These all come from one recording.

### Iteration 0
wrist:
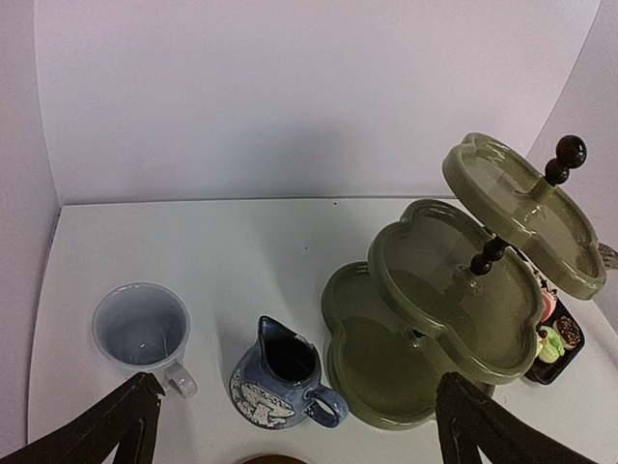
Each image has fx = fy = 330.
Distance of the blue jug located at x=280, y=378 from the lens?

257 millimetres

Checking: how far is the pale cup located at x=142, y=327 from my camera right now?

289 millimetres

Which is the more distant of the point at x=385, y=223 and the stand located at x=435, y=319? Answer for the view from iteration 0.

the point at x=385, y=223

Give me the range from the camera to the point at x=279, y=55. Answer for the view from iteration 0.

415 millimetres


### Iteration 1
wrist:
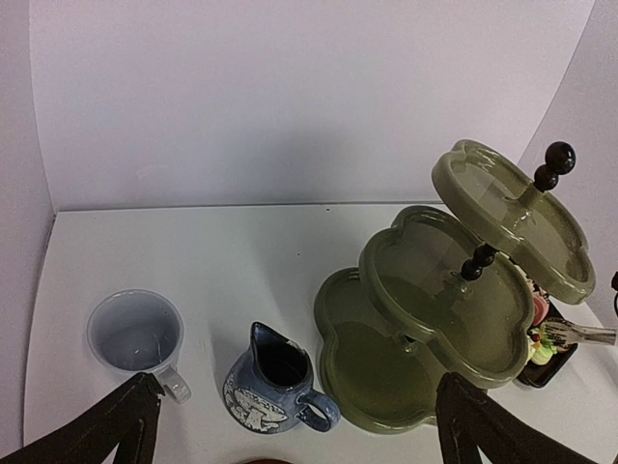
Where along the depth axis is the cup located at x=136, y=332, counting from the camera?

288 millimetres

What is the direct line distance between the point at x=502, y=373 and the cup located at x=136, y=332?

359 millimetres

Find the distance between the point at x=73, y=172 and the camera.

421 millimetres

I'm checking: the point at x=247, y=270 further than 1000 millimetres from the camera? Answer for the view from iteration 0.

no


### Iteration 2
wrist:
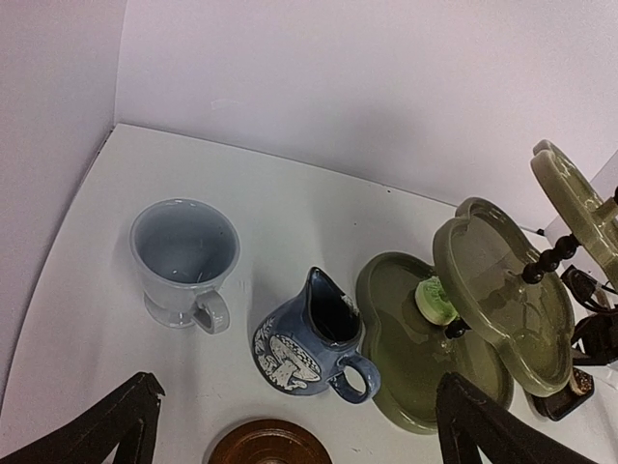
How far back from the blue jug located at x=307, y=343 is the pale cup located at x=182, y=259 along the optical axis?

42 millimetres

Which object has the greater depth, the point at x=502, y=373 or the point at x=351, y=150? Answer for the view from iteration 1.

the point at x=351, y=150


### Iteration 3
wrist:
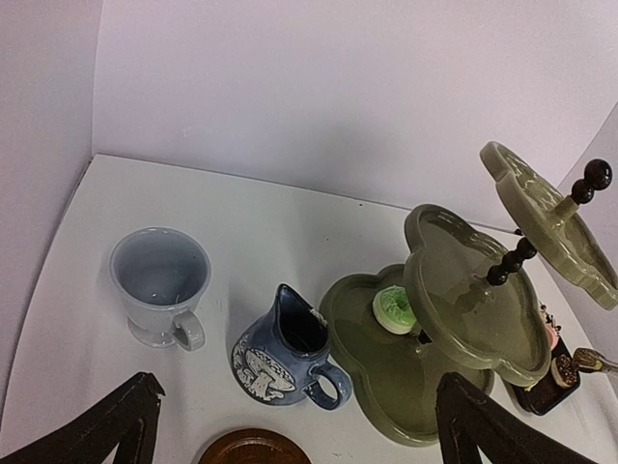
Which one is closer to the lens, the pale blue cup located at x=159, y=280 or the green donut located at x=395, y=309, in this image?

the pale blue cup

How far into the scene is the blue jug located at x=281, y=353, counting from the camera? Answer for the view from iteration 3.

261 millimetres


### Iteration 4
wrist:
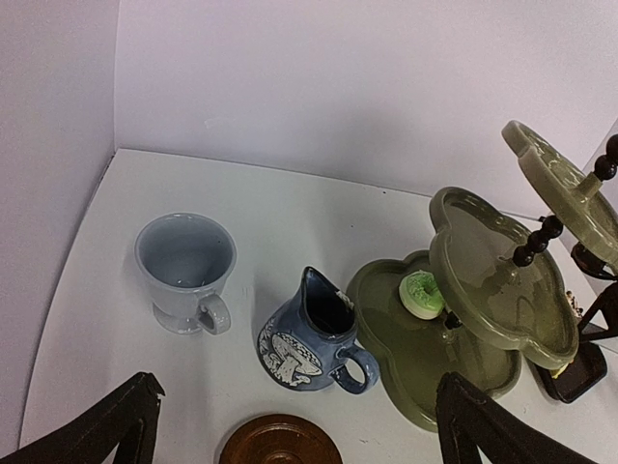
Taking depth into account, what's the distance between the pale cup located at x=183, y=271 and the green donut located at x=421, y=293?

287 millimetres

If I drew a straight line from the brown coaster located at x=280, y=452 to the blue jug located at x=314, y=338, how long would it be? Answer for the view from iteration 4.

111 millimetres

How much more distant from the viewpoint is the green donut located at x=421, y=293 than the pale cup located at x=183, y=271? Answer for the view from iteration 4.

85 millimetres

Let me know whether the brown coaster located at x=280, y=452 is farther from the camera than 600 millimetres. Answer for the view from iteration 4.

no

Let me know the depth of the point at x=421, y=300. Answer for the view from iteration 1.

304 millimetres

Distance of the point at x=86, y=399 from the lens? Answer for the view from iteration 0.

256 millimetres

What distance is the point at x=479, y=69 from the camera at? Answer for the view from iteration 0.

515 millimetres

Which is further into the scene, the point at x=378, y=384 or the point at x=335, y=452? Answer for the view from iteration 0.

the point at x=378, y=384

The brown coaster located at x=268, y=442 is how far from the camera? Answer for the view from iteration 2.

236 millimetres

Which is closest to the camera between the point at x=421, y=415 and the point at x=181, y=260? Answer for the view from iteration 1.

the point at x=421, y=415

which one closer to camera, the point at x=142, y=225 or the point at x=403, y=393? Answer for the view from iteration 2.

the point at x=142, y=225

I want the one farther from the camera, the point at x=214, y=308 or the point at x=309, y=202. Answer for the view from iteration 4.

the point at x=309, y=202

